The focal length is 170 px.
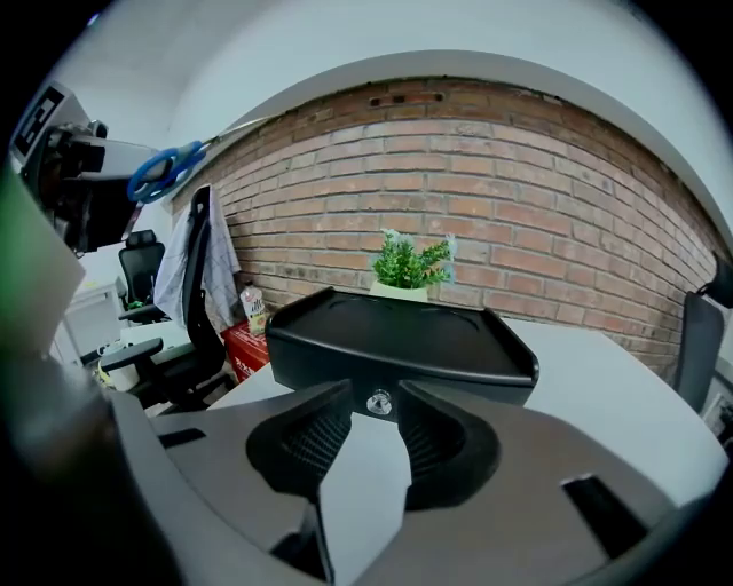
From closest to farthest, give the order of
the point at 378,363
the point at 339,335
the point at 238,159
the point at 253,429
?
the point at 253,429
the point at 378,363
the point at 339,335
the point at 238,159

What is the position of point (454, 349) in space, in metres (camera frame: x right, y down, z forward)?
(0.078, 0.052, 0.147)

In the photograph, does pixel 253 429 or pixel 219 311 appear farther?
pixel 219 311

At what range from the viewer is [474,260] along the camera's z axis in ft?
1.370

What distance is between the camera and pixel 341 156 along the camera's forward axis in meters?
0.471

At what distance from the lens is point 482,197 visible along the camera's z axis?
0.372 metres

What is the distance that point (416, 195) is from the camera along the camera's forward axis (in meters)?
0.431

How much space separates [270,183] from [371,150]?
44.8cm

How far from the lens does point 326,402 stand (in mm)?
78

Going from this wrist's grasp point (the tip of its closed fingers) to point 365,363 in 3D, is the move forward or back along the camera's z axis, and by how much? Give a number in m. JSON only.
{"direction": "forward", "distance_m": 0.026}

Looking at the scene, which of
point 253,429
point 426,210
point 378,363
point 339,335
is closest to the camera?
point 253,429

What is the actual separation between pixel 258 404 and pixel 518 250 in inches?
22.12

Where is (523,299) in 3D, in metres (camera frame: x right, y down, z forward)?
(0.427, 0.016, 0.388)

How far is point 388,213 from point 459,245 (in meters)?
0.217

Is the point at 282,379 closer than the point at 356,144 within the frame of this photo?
Yes

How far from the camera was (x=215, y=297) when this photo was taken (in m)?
0.618

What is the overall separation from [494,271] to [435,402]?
18.30 inches

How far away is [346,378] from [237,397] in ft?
0.442

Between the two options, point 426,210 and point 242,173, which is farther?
point 242,173

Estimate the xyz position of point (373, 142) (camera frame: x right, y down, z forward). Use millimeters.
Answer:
(11, -460, 428)

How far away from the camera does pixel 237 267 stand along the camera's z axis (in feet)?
2.379

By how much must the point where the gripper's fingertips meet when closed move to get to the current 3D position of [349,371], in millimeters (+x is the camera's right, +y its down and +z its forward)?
(-10, 13, 33)

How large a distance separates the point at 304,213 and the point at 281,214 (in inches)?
4.83

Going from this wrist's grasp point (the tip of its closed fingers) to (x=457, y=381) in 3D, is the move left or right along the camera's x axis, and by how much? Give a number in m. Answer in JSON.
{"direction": "right", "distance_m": 0.072}

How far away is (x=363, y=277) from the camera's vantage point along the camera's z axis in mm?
544

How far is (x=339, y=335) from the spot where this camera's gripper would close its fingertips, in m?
0.062

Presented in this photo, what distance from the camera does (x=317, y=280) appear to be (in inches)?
24.12
